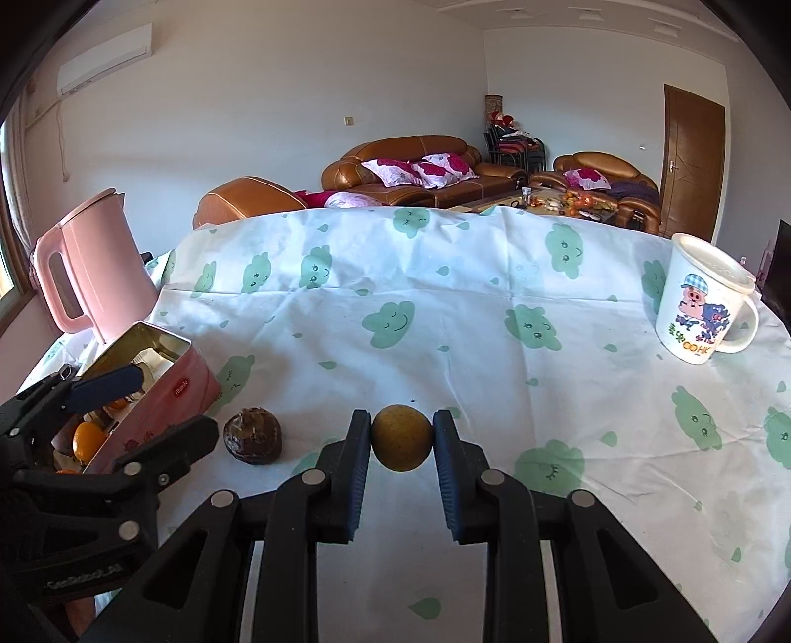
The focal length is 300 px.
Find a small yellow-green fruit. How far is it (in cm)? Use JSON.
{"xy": [401, 437], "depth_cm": 10.6}
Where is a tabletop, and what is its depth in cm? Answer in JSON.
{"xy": [445, 321], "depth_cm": 26.2}
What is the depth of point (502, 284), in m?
0.300
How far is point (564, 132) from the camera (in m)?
2.857
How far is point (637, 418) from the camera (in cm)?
15.7
